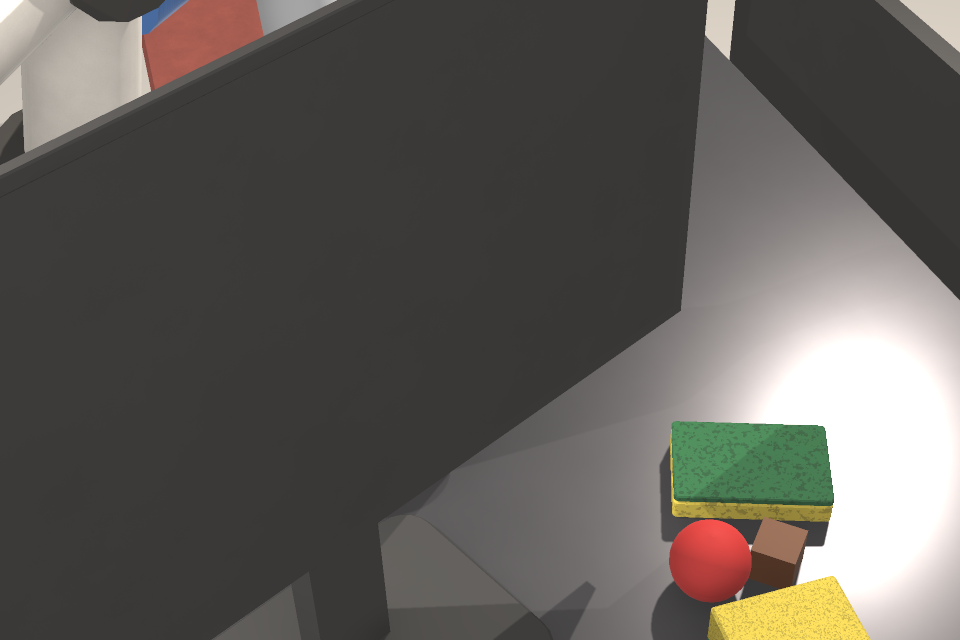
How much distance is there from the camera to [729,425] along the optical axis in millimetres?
1174

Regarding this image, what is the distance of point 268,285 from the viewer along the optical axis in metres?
0.780

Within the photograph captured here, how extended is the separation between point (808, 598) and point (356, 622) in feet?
0.989

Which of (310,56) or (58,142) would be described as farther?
(310,56)

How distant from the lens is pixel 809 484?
1.131 metres

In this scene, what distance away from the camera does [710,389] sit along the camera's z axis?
4.051ft

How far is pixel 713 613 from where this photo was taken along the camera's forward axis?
3.399ft

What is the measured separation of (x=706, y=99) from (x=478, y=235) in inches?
27.06

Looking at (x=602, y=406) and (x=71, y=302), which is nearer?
(x=71, y=302)

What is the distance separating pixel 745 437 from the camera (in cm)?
116.5

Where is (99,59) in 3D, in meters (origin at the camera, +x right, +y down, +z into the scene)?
(-0.253, -0.173, 1.035)

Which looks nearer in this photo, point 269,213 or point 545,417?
point 269,213

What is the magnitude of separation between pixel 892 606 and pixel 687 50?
42.3cm

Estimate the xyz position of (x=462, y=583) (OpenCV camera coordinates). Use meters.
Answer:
(-0.012, 0.185, 1.094)

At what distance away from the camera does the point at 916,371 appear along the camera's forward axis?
1.243 m

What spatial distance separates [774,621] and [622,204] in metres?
0.297

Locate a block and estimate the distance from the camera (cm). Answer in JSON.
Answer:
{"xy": [777, 553], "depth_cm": 107.8}

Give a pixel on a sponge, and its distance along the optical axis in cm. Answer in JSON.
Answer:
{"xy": [750, 471], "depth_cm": 114.1}

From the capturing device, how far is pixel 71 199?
0.665 m
